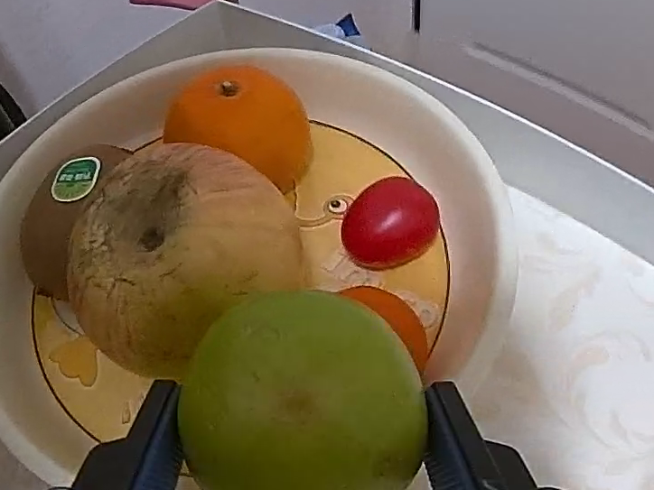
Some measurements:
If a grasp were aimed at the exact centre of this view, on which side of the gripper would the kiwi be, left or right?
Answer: Left.
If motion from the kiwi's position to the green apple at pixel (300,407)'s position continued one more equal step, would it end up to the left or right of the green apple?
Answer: Right.
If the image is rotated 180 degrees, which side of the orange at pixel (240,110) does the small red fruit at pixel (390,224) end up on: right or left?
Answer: Left.
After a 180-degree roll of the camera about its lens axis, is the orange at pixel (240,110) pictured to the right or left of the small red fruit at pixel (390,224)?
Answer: Right.
